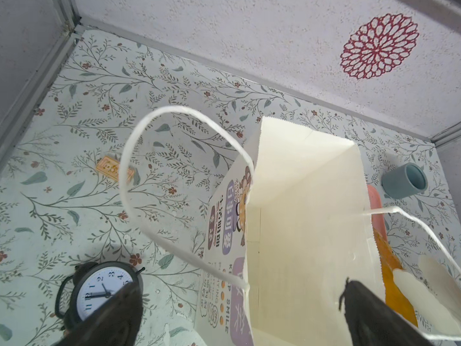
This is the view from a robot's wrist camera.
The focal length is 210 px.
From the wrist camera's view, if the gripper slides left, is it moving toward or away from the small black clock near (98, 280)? Toward.
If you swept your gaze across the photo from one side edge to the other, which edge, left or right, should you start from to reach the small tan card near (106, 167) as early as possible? Left.
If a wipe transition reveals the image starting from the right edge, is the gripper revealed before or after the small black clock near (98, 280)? Before.
